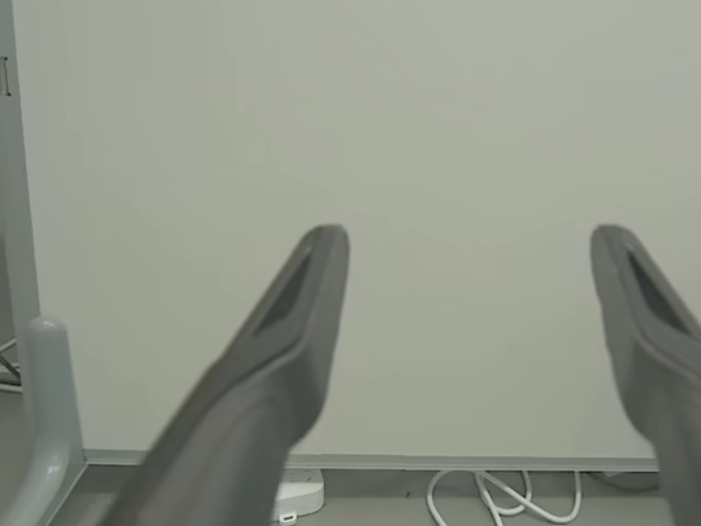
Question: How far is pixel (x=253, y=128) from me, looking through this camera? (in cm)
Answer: About 65.6 cm from the camera.

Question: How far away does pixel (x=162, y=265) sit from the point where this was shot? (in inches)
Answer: Depth: 28.7 in.

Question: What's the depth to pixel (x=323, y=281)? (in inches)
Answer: Approximately 3.8 in.

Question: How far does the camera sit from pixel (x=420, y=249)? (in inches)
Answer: 27.3 in.

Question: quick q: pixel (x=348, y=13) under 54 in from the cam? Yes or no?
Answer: Yes.

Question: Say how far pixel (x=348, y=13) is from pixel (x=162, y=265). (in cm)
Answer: 32.6 cm

